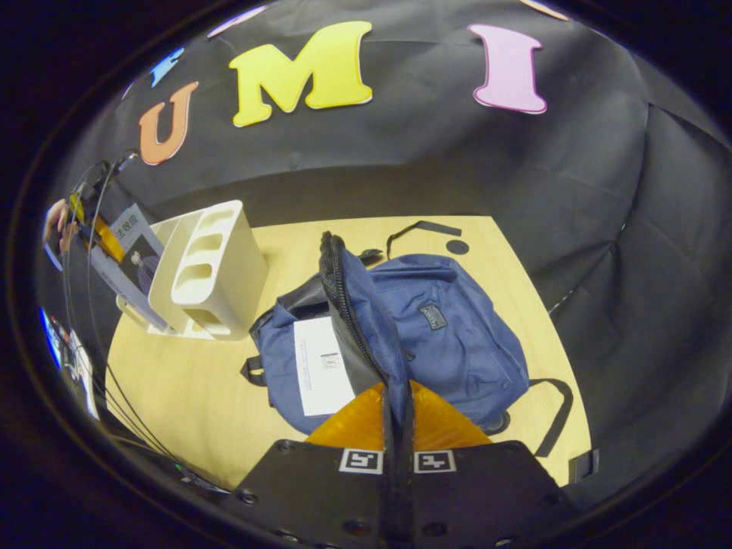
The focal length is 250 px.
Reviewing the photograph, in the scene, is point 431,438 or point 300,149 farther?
point 300,149

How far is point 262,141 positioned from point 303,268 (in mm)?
389

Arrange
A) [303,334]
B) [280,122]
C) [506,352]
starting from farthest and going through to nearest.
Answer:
[280,122] → [303,334] → [506,352]

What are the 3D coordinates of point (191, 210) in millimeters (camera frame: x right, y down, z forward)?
(-582, -255, 655)

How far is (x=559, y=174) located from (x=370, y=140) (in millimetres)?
486

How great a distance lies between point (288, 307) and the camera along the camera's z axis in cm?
42.0

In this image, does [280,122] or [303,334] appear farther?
[280,122]

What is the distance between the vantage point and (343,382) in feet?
1.06

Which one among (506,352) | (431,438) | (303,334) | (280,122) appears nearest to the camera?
(431,438)

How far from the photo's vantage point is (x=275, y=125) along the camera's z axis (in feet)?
1.57

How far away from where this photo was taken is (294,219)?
0.71 metres

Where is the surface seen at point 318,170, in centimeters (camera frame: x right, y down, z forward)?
(-12.2, -29.1, 56.4)

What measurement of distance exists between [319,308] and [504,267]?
1.349ft

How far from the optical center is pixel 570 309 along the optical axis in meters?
0.67

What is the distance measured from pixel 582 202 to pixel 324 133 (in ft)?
2.31

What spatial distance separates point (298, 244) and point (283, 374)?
0.40 m

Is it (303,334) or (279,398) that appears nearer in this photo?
(279,398)

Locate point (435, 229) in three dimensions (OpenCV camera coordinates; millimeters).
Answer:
(178, -136, 634)

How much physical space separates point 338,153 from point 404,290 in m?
0.39

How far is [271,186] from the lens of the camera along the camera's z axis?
1.984ft

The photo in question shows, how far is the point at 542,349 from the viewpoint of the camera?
0.34 m

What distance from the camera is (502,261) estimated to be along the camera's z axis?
525 mm

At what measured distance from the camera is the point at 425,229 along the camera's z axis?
640mm
